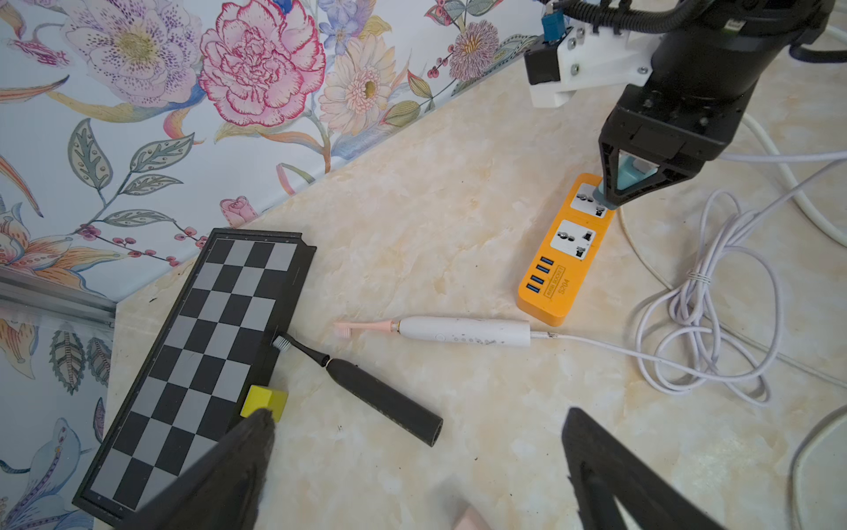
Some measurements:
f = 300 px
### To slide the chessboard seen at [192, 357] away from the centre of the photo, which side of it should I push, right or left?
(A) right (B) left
(A) right

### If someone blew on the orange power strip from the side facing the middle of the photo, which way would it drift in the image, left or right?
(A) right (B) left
(A) right

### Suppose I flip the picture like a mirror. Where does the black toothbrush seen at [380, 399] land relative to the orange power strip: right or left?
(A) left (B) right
(B) right

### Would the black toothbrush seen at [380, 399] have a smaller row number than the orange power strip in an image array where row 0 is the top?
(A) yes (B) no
(B) no

